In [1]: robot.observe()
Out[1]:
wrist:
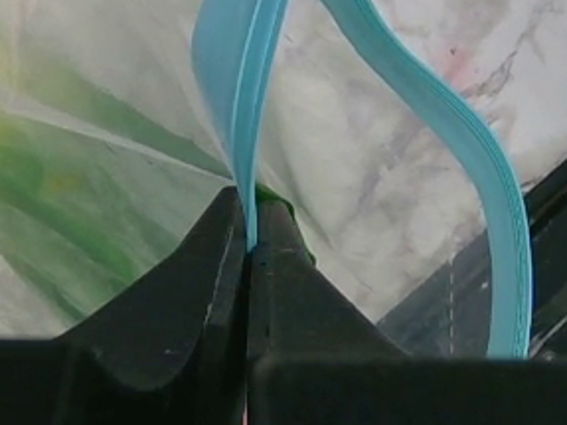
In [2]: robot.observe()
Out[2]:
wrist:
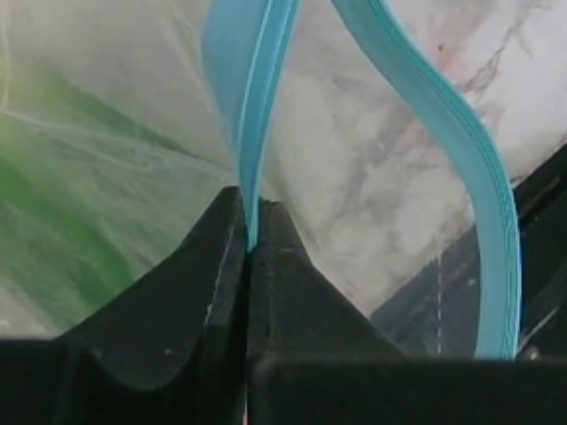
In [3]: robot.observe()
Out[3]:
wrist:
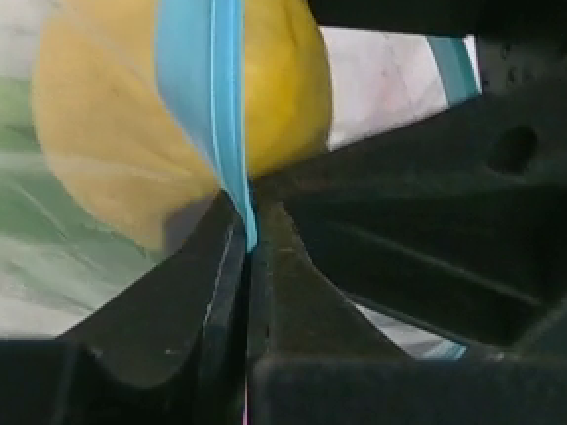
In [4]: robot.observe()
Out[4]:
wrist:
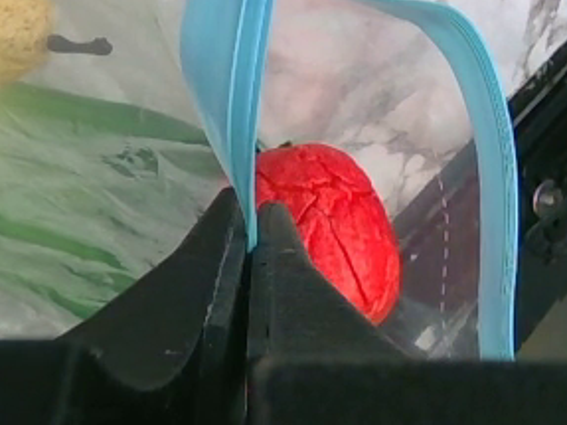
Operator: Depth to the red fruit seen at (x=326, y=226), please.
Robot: 231 millimeters
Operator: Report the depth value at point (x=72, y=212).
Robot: 301 millimeters
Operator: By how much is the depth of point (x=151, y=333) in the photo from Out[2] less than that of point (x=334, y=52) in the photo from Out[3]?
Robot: 352 millimeters
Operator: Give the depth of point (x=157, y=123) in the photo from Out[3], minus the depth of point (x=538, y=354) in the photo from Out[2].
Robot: -365 millimeters
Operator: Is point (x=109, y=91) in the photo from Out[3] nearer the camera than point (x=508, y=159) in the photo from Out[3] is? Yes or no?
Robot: No
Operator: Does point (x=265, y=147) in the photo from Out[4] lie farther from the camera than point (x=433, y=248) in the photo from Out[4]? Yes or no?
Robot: No
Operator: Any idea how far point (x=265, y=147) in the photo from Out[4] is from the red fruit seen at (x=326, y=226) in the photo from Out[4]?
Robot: 178 millimeters
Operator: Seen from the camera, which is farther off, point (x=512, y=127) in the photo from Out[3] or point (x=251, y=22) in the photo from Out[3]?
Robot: Point (x=251, y=22) in the photo from Out[3]
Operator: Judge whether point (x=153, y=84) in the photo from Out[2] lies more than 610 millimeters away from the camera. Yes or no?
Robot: No
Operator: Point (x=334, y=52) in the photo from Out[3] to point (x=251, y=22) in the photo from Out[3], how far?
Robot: 292 millimeters
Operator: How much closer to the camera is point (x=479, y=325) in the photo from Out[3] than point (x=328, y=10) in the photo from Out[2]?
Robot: 228 millimeters
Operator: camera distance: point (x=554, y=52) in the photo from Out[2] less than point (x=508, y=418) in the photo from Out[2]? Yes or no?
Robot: No
